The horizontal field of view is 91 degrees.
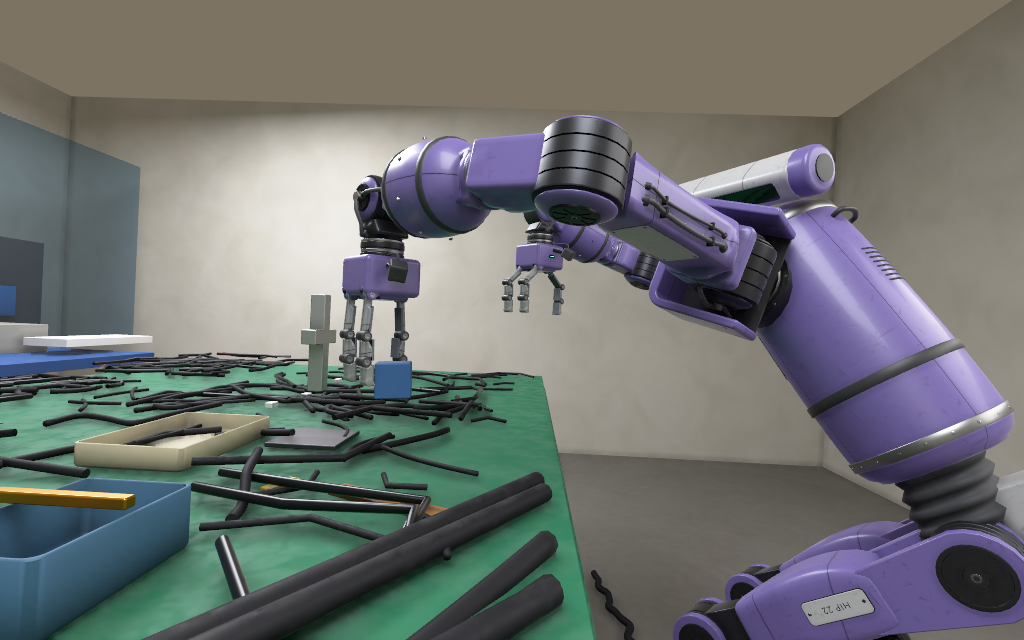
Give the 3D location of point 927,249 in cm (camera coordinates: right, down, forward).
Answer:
(233.6, -39.6, 282.3)

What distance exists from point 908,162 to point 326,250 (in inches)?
154.28

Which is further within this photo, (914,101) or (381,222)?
(914,101)

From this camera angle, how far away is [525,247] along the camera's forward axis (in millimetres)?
1184

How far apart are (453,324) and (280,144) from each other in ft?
6.37

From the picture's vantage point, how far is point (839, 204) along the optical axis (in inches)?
144.11

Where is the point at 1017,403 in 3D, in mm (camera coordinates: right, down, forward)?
(2281, 377, 2266)

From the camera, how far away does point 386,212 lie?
0.72 m

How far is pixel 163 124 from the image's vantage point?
392.9cm

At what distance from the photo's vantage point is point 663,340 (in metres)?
3.77

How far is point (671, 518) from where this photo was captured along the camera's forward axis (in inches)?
101.88

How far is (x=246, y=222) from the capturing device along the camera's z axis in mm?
3901

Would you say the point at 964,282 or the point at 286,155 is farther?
the point at 286,155

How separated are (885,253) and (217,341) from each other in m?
4.74

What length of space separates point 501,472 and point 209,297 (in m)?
3.94

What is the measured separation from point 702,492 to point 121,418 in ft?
9.55

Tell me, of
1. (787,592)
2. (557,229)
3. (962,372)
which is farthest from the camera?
(557,229)

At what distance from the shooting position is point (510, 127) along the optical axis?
3.83 meters

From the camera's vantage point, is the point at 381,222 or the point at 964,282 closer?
the point at 381,222

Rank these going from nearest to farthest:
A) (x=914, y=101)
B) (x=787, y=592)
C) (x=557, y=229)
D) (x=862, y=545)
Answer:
(x=787, y=592) → (x=862, y=545) → (x=557, y=229) → (x=914, y=101)

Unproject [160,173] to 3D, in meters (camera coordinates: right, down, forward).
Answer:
(-2.750, -1.146, 3.929)

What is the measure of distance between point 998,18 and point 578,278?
257.8cm

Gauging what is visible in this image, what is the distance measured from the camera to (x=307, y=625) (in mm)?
370
